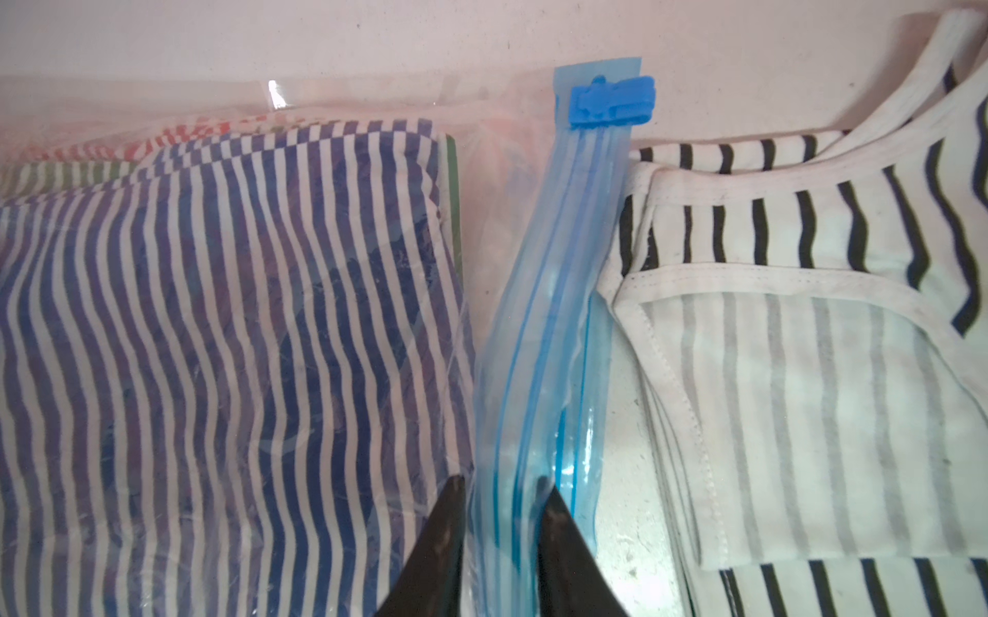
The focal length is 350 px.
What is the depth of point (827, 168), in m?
0.14
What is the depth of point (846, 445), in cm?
13.1
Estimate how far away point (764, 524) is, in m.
0.13
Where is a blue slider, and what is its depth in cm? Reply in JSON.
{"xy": [613, 102], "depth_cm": 14.3}
